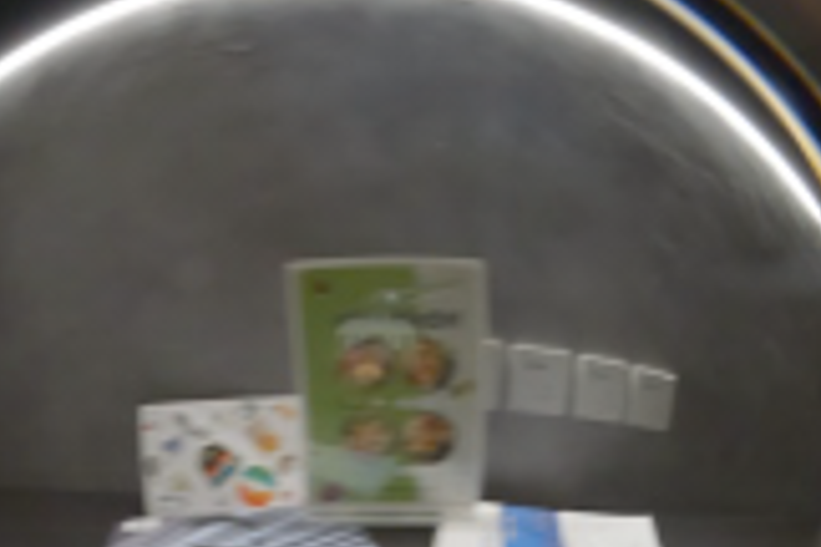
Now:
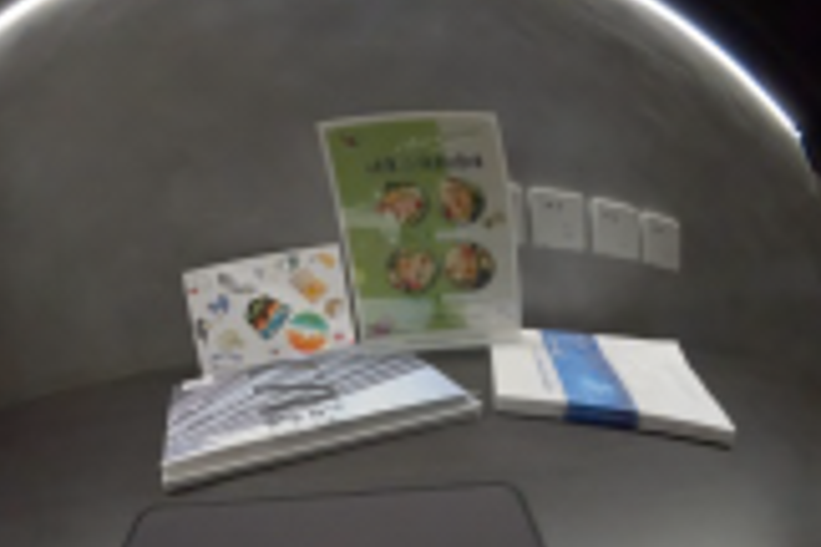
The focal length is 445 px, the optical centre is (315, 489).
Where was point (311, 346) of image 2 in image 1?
[258, 502]
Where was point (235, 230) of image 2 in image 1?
[199, 365]
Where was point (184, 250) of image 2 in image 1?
[149, 375]
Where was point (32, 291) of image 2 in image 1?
[6, 381]
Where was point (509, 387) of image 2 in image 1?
out of view
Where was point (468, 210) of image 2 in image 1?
[436, 375]
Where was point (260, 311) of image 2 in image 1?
[212, 459]
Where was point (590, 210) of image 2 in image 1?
[576, 368]
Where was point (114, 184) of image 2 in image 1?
[90, 290]
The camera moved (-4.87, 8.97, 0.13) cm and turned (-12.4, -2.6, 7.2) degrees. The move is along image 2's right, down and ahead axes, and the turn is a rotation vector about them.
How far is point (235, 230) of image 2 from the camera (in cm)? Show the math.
In image 1: (199, 365)
Lens distortion: too large to triangulate
Depth ≈ 52.9 cm
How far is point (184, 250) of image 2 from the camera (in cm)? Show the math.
In image 1: (149, 375)
Lens distortion: too large to triangulate
Depth ≈ 54.7 cm
